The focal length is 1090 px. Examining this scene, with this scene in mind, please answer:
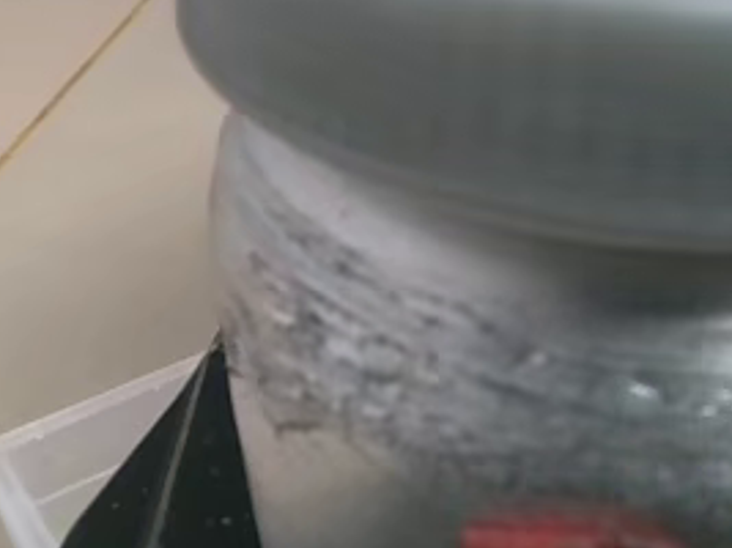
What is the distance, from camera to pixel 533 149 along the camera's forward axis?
53 millimetres

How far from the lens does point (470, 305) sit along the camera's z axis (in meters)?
0.056

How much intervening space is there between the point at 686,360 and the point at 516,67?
0.017 meters

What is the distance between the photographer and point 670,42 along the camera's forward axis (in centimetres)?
4.9

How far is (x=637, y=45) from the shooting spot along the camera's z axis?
49 mm

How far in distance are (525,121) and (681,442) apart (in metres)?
0.018

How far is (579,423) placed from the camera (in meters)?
0.055

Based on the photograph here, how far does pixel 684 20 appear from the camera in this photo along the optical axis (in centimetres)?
4.8

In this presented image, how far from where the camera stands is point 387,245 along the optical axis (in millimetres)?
57

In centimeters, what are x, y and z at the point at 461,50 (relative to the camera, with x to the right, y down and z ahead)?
(0.5, -1.1, 5.2)

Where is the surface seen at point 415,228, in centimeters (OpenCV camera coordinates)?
(0.3, -0.2, 5.7)

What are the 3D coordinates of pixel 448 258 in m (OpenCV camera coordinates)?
(0.004, -0.001, 0.056)

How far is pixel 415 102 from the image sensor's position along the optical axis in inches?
2.13

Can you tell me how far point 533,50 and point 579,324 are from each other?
1.4 centimetres

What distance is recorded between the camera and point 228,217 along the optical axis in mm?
61
